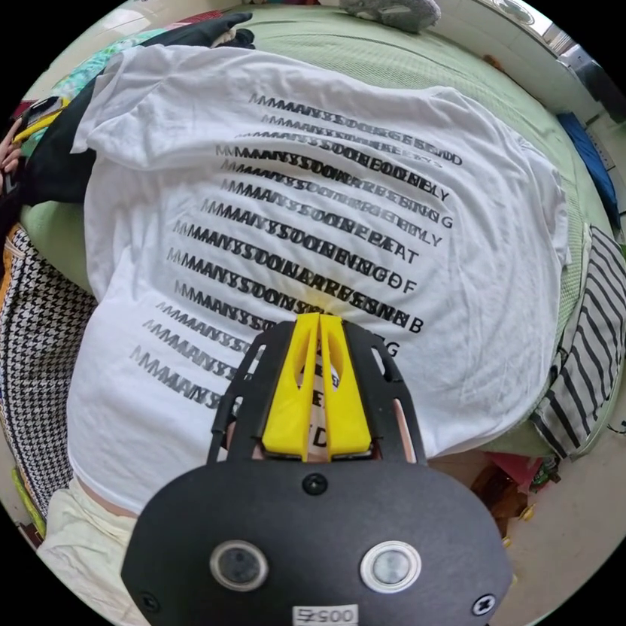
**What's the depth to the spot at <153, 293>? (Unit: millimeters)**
It's about 158 millimeters away.

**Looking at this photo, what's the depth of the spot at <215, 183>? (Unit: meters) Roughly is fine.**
Somewhere near 0.15 meters.

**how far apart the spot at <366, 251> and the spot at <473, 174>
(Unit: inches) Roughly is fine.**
Roughly 7 inches.

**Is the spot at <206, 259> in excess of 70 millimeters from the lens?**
yes

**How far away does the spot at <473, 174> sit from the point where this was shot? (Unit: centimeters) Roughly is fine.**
It's 15 centimeters away.

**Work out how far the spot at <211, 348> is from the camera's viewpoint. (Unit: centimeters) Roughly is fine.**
14 centimeters or so.

